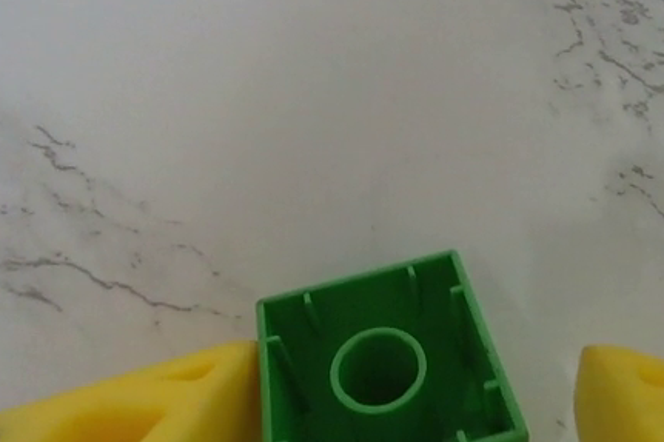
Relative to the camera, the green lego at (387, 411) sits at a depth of 7.6 centimeters.
